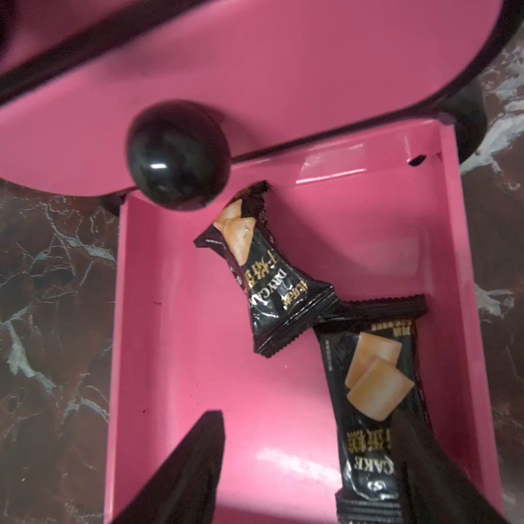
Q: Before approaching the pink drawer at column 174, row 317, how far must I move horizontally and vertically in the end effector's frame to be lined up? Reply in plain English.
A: To center the pink drawer at column 174, row 317 on the tool axis, the gripper moves 8.1 cm to the left and 2.3 cm down.
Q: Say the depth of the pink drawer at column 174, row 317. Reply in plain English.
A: Roughly 18.0 cm from the viewpoint.
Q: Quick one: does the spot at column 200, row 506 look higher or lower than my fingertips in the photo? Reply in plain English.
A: In the photo, the spot at column 200, row 506 appears lower than the fingertips.
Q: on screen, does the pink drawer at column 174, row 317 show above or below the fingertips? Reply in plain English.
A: The pink drawer at column 174, row 317 appears above the fingertips in the picture.
